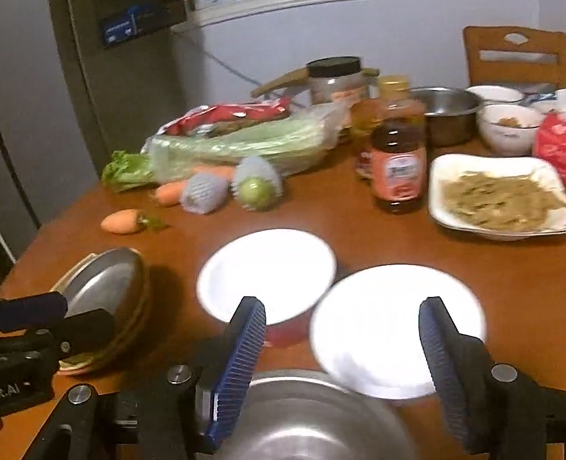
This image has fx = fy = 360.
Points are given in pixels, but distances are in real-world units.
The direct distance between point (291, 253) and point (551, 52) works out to 123 centimeters.
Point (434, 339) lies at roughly 9 centimeters from the camera.
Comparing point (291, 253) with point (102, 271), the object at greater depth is point (102, 271).
